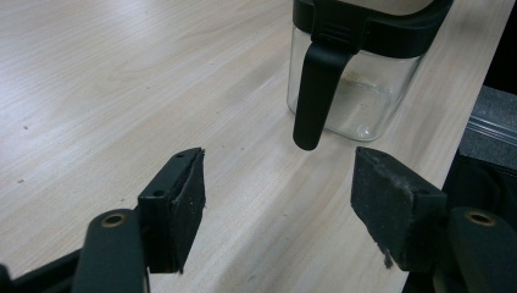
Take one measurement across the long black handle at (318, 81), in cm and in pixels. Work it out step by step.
True size ≈ 5.6 cm
Edge pixels: (295, 142), (332, 46)
Size in the image = sqrt((332 - 295)^2 + (142 - 46)^2) = 103 px
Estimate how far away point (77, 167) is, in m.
0.171
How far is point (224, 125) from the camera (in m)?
0.195
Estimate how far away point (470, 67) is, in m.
0.236
